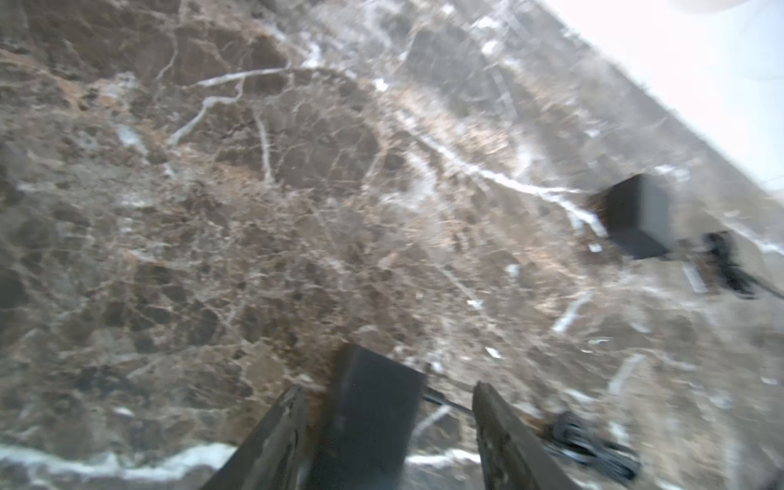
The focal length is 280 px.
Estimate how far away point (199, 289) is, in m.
0.115
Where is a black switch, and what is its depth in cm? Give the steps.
Pixel: (638, 203)
Endpoints: (634, 176), (641, 258)
Span in pixels = √((641 - 634)² + (258 - 176)²) = 82 px
Real span ≈ 5.8 cm
Depth = focal length · real span / span in pixels = 280 · 5.8 / 82 = 19.8 cm
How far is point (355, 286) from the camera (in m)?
0.137
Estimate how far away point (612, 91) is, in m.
0.270
